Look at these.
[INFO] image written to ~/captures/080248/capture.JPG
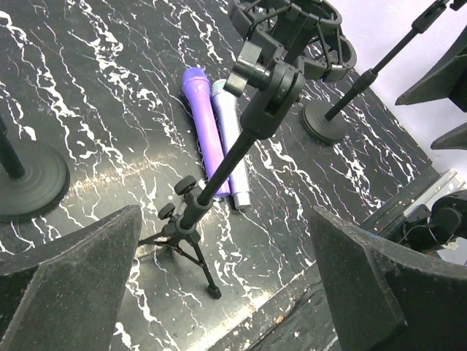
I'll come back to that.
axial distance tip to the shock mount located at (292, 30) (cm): 10
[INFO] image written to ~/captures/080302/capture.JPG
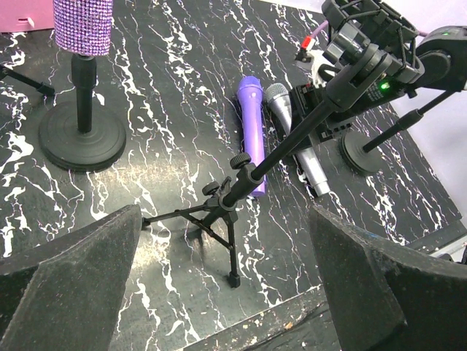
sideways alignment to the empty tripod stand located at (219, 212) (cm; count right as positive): -1
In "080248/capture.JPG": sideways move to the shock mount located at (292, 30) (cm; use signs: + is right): 4
